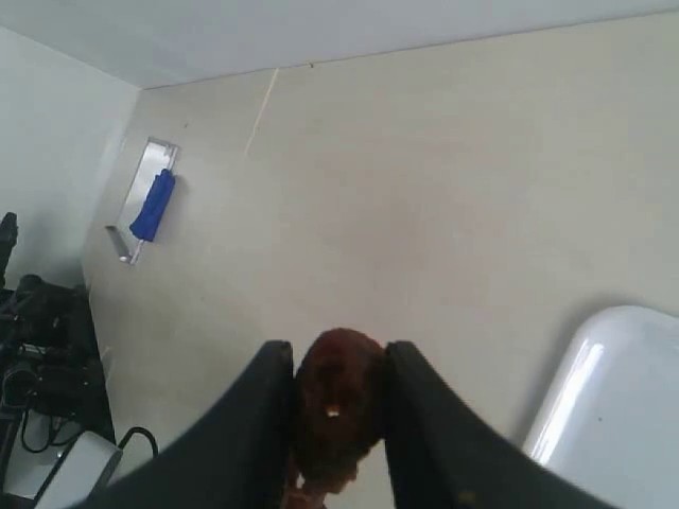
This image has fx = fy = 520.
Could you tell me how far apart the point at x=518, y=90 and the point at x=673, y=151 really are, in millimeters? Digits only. 137
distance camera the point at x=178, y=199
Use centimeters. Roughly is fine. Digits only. 107
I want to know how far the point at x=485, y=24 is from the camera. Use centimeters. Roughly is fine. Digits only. 44
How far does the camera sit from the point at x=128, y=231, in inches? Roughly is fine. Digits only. 51
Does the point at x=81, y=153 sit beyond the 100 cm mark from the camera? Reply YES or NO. YES
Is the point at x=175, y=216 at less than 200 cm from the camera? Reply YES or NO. YES
